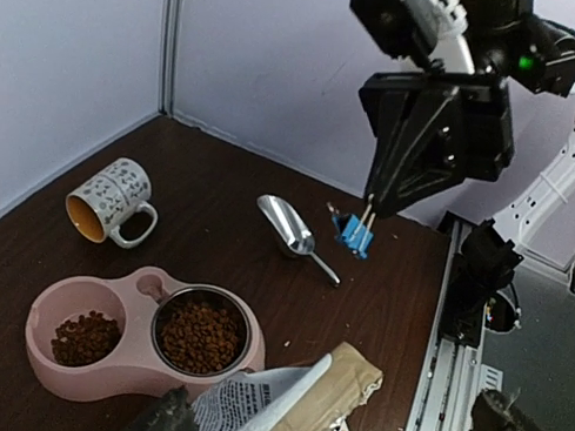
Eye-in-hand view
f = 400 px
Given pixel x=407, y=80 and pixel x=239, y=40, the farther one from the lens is pixel x=239, y=40.
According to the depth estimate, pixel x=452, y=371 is 49.9 cm from the camera.
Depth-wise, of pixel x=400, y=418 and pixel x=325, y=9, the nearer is pixel x=400, y=418.
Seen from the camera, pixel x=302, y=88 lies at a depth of 76.8 cm.
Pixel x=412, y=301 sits 59.2 cm from the camera.
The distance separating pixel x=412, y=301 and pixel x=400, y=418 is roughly 20.3 cm.
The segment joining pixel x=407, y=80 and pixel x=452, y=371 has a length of 43.6 cm.
